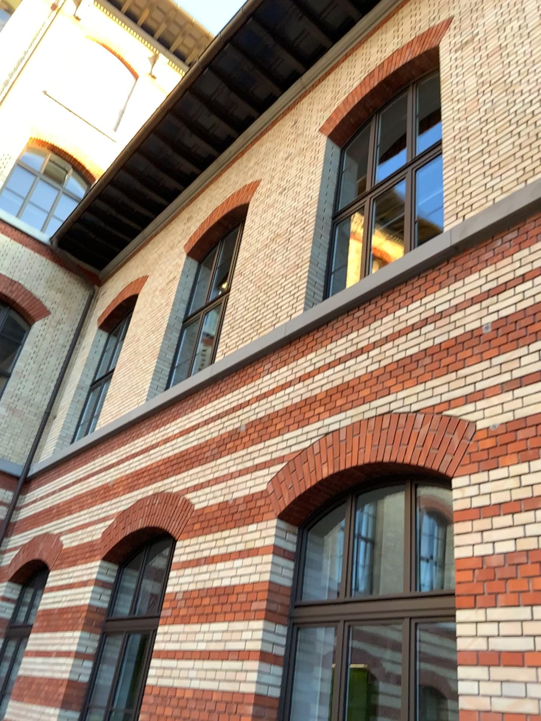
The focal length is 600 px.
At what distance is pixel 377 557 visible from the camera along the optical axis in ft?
14.2

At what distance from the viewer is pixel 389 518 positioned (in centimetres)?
436

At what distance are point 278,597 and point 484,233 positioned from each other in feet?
10.5

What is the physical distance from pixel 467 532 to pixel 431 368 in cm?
126

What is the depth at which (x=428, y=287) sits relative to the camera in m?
4.78

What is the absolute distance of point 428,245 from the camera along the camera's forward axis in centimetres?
485

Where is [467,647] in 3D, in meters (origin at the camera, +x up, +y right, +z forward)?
(-1.58, 1.06, 3.21)

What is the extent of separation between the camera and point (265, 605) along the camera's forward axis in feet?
15.4

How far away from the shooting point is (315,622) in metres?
4.48

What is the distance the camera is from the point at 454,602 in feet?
11.2

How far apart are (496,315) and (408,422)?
0.96 metres

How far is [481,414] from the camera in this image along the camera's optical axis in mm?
3828

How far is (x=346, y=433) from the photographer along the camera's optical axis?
4836 millimetres

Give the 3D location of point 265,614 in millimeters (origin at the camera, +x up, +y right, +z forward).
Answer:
(-2031, -36, 4668)

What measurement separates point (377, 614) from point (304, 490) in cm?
111

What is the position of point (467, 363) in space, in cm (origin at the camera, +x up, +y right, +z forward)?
(-7, 135, 409)
